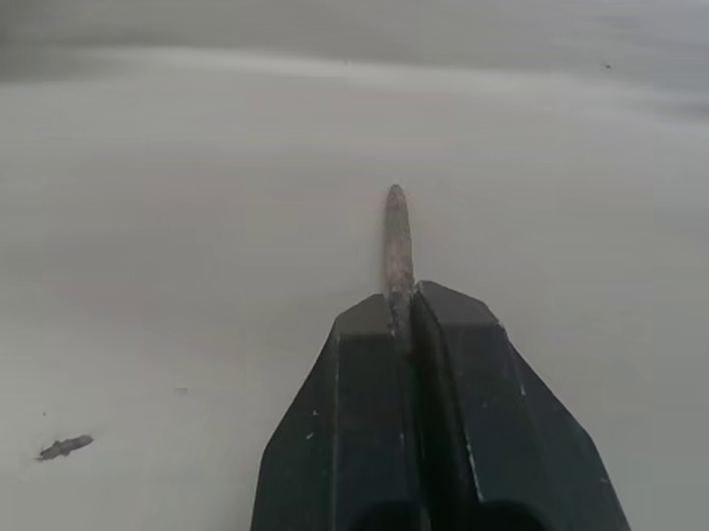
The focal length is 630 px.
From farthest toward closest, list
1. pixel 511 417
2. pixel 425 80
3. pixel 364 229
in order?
pixel 425 80 → pixel 364 229 → pixel 511 417

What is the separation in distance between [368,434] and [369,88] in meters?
0.11

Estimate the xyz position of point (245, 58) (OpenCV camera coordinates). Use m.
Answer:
(-0.029, -0.055, 0.163)

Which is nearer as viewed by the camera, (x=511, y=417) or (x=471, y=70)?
(x=511, y=417)

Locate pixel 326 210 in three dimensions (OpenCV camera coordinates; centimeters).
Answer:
(-0.5, -1.1, 12.2)

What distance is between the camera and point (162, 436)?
0.302ft

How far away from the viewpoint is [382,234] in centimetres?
11.7

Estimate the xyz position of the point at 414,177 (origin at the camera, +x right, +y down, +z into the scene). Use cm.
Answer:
(1.3, -1.9, 13.2)

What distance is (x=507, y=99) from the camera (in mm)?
159

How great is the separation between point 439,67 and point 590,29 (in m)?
0.06

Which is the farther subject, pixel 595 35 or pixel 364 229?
pixel 595 35

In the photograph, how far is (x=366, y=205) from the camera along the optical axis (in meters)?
0.12

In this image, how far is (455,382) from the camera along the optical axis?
0.223ft

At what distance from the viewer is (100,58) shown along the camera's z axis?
0.16 m

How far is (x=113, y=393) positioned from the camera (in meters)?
0.10

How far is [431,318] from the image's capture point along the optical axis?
8.0cm

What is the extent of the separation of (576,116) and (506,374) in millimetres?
107

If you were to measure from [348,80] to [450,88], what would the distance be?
0.086 ft

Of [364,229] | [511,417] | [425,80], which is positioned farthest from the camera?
[425,80]

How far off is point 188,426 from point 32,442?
0.02 meters

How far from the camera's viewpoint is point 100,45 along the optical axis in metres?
0.16

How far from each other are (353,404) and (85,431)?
0.157 feet
